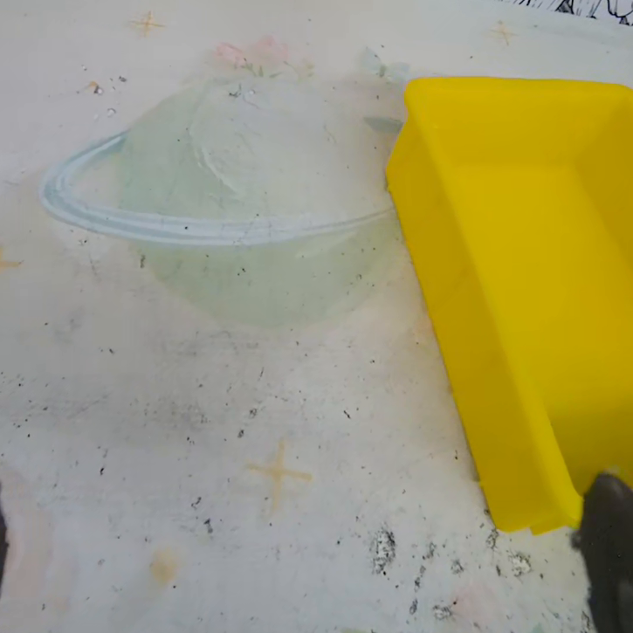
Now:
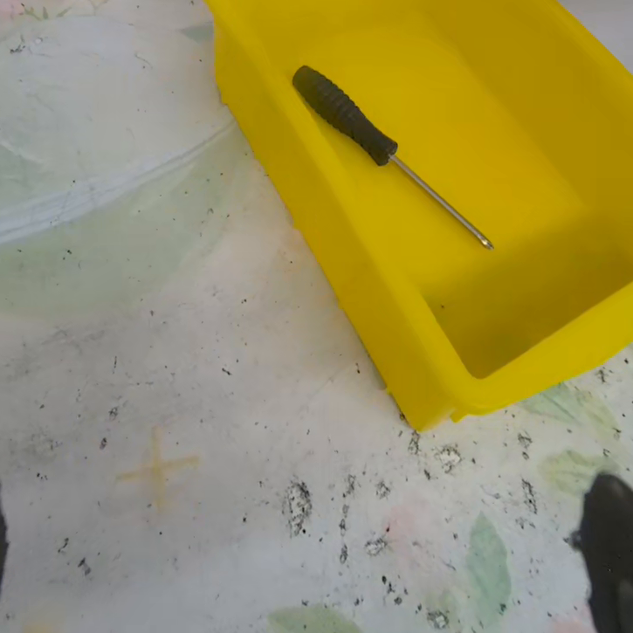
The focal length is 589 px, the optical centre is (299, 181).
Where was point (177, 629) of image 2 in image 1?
[269, 608]
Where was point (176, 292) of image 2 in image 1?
[320, 333]
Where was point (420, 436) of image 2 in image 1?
[499, 534]
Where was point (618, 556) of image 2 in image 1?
on the gripper
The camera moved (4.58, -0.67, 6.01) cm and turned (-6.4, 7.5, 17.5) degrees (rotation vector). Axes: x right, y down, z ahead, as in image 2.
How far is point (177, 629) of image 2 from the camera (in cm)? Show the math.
Match in image 1: (269, 608)
Lens distortion: small, but non-square pixels can throw off triangulation
Estimated depth ~ 21.6 cm
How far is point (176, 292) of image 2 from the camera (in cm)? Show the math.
Match in image 1: (320, 333)
Lens distortion: small, but non-square pixels can throw off triangulation
Estimated depth ~ 28.9 cm
